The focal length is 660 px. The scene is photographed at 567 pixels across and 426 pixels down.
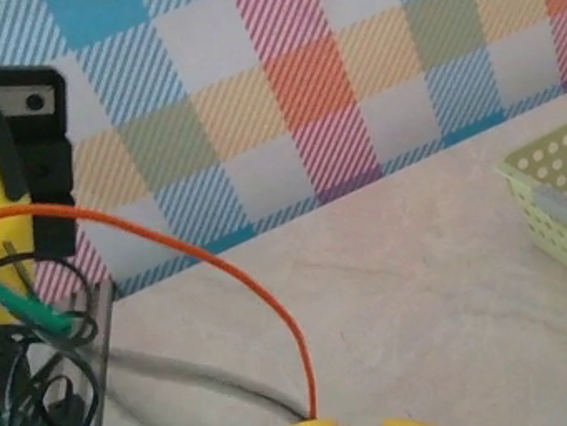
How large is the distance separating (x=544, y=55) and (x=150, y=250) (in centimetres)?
54.2

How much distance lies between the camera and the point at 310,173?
0.795 m

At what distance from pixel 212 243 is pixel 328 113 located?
8.29 inches

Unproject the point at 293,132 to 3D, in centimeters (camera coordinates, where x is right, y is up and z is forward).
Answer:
(1.3, 9.5, 76.9)

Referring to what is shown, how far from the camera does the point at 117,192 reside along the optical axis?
0.759 meters

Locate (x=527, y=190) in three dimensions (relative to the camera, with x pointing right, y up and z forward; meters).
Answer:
(0.178, 0.016, 0.459)

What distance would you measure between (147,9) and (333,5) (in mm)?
199

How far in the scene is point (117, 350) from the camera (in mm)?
653

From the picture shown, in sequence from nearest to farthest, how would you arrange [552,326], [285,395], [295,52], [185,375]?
[552,326]
[285,395]
[185,375]
[295,52]

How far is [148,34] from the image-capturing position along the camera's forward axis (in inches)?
27.45

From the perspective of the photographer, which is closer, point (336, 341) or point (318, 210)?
point (336, 341)

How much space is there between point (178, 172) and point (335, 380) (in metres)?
0.359

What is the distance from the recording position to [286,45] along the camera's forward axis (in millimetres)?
728

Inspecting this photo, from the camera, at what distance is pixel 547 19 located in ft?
2.541

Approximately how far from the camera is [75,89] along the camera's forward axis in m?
0.707

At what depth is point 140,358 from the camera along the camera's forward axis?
0.622 meters

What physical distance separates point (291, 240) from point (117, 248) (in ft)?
0.722

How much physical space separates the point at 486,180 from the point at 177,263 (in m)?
0.382

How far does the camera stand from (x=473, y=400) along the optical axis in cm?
42.0

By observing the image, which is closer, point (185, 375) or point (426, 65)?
point (185, 375)

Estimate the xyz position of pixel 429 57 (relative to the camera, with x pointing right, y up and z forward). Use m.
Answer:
(0.175, 0.186, 0.765)

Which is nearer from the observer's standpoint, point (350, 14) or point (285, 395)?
point (285, 395)

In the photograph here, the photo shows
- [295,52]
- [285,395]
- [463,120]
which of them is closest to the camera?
[285,395]
